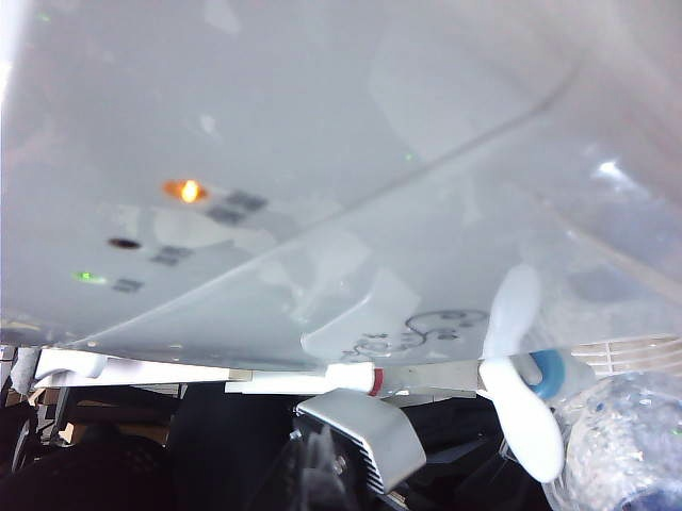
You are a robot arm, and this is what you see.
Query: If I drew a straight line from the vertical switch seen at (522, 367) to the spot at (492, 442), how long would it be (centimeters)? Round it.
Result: Best guess: 9 centimeters.
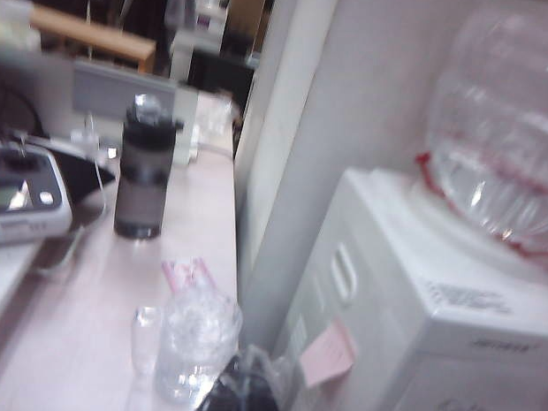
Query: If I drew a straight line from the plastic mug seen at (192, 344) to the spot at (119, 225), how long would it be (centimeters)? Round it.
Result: Best guess: 29 centimeters.
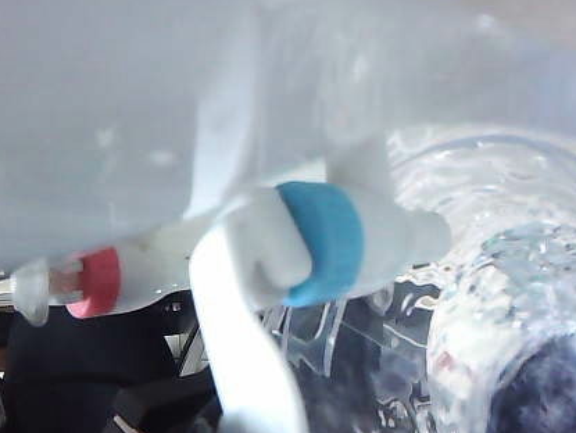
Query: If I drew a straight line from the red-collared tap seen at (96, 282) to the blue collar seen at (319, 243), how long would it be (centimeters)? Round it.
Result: Best guess: 11 centimeters.
